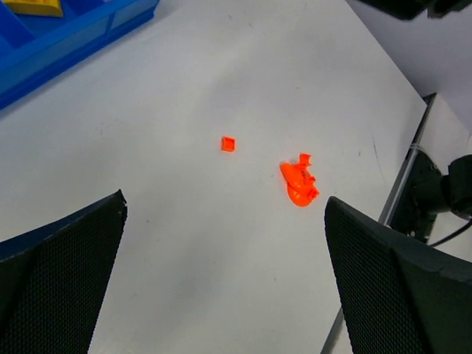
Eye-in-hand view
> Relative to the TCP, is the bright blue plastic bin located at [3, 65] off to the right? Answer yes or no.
no
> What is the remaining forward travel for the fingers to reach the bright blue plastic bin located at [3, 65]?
Approx. 14.6 centimeters.
